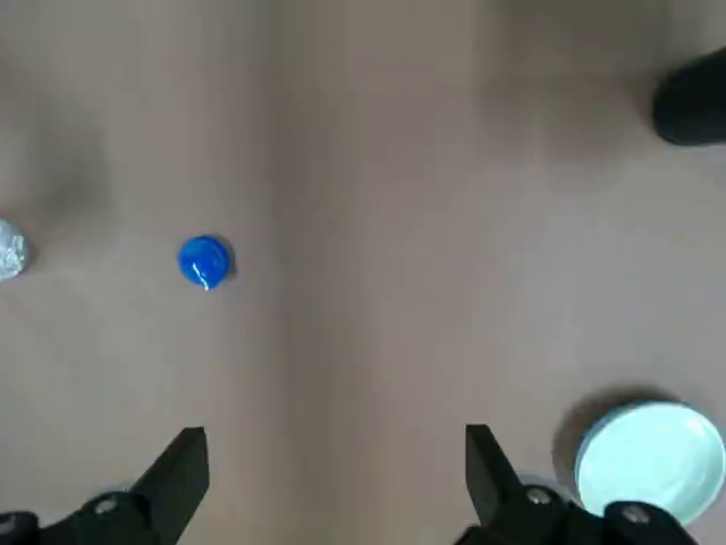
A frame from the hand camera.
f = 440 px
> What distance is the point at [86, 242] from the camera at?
58.2 centimetres
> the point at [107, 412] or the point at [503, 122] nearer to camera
the point at [503, 122]
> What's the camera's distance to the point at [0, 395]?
63.0 centimetres
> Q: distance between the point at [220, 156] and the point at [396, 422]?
42.7 centimetres
